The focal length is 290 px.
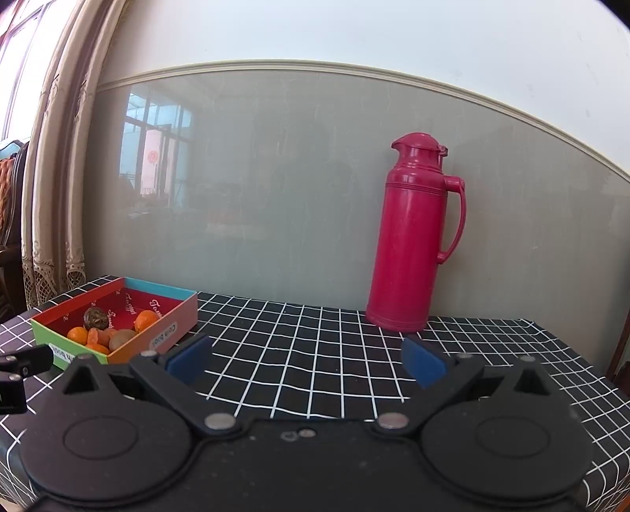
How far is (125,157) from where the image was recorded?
64.3 cm

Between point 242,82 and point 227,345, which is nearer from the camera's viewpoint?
point 227,345

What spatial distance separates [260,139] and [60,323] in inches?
21.73

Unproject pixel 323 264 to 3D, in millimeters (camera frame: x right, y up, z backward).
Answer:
(36, 8, -668)

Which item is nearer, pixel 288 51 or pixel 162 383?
pixel 162 383

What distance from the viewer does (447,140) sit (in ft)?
1.938

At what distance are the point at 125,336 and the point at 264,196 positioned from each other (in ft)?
1.428

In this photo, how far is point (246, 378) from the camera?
1.192 ft

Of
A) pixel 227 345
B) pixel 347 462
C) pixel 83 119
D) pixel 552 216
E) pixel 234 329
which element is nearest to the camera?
pixel 347 462

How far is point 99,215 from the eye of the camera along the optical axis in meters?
0.679

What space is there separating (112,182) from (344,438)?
34.04 inches

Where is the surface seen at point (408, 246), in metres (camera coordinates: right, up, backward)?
(0.190, 0.041, -0.535)

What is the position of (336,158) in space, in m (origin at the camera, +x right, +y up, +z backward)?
(0.063, 0.243, -0.619)

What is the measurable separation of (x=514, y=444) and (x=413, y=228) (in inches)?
20.54

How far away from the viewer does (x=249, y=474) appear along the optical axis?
0.041 m

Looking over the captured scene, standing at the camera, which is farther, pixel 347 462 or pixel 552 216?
pixel 552 216

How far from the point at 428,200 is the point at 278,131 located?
14.17 inches

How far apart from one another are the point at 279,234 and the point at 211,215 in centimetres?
17.3

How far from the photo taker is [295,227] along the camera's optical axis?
656 millimetres

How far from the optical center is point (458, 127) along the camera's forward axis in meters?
0.581

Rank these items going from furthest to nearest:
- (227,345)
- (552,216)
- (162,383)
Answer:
(552,216)
(227,345)
(162,383)

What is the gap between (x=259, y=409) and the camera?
30.6 cm

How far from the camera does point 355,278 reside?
67.0 cm
